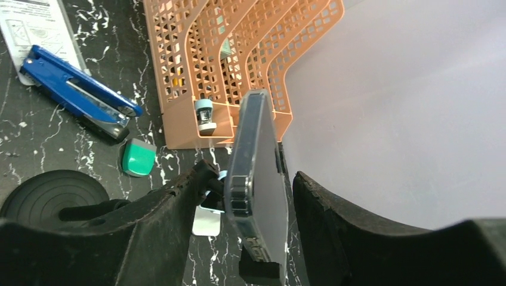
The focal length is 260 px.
Q1. Which fits the blank to make this false, closer to or farther from: 'the phone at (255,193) is ___ the camera than the blue stapler'?
A1. farther from

Q2. A person stands in front of the camera, facing it. Which of their hands, left or right, is farther from the blue stapler?
A2. left

Q3. If pixel rows were numbered from the bottom of the photo upward, which of the phone or the blue stapler would sit on a lower-numbered row?
A3. the phone

Q4. If the true camera distance of the blue stapler were mistakenly recorded as the distance of the phone, would the recorded value for the phone be too low or too high?
A4. too high

Q5. If the gripper slid straight sideways into the blue stapler, which side of the blue stapler, as the camera sees it, would take the hit, left or right?
A5. right

Q6. If the gripper ignored the item closer to the image's top edge, which of the blue stapler or the phone would it pick?
A6. the phone

